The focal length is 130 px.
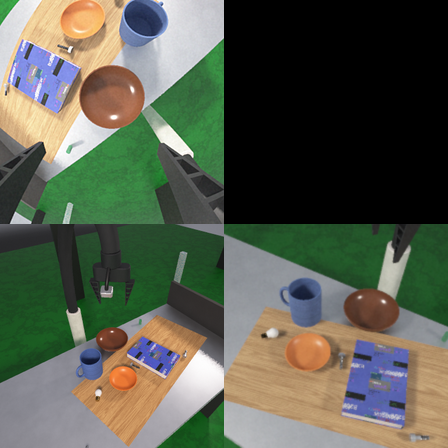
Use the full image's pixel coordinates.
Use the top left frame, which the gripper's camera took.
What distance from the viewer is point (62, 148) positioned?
41.5cm

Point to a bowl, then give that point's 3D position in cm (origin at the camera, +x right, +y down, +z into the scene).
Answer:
[111, 96], at (-0.1, -4.1, 35.1)

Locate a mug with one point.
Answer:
[142, 22]

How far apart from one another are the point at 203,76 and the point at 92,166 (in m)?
1.56

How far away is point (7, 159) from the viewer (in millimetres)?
398

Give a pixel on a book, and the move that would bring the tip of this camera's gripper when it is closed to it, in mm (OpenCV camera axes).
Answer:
[42,75], offset (-179, -133, 198)

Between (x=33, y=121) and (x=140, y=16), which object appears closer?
(x=140, y=16)

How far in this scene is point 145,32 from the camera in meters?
0.29

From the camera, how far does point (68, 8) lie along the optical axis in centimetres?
24.9

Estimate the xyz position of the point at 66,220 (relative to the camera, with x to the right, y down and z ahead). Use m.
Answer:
(-0.686, 1.635, 1.346)

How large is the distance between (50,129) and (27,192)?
1.048 feet

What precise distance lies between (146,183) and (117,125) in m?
1.52

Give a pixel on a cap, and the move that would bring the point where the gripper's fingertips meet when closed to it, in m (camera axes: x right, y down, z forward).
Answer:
(69, 149), offset (-0.128, 0.089, 0.280)

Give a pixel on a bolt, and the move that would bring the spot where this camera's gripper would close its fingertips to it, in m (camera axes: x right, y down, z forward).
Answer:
[66,48], offset (-0.109, -0.201, 0.190)

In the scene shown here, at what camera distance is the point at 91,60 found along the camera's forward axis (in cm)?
32.1

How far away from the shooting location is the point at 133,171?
4.570ft

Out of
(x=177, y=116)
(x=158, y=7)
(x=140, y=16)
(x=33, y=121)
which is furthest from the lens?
(x=177, y=116)

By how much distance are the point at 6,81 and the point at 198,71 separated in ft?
4.67

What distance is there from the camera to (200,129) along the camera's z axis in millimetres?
1221

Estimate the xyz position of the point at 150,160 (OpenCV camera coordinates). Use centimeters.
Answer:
(43.8, 55.8, 134.2)

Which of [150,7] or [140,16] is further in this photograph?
[140,16]

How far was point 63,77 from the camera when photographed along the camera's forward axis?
1.011 feet
